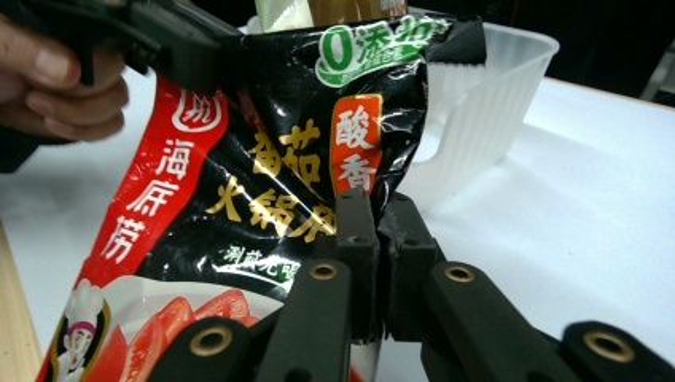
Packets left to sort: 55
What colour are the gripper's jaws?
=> Black.
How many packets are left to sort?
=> 55 packets.
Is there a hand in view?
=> Yes, at the left.
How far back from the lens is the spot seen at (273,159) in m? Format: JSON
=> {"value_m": 0.157}
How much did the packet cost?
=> I can't tell the packet's price from the photo.
